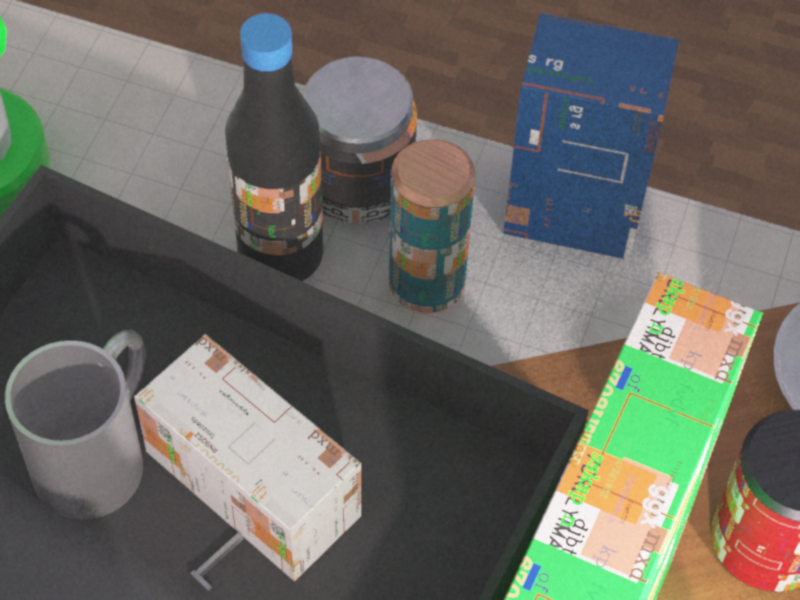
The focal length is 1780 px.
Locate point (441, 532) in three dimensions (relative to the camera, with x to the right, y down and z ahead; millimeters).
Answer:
(26, 148, 1126)

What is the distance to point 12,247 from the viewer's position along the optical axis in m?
1.181

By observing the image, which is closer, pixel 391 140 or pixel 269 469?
pixel 269 469

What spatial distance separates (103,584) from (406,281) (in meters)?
0.280

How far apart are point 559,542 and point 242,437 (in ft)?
1.049

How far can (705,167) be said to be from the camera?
85.49 inches

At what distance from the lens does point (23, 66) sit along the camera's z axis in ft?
4.350

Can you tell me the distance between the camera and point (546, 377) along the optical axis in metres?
1.192

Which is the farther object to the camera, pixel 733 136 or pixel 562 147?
pixel 733 136

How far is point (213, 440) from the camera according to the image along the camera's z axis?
3.523 ft

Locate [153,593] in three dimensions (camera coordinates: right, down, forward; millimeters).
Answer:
(-153, 182, 1101)

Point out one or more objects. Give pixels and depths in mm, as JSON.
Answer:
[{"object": "can", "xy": [430, 224], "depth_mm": 1122}, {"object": "hex key", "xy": [212, 562], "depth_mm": 1107}]

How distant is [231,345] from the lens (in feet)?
3.927

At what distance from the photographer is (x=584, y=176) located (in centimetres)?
117.5

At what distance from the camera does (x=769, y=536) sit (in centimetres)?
104.9

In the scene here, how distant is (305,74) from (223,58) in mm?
107

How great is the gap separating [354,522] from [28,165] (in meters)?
0.345

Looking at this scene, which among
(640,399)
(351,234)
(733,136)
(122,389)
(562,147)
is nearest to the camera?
(640,399)
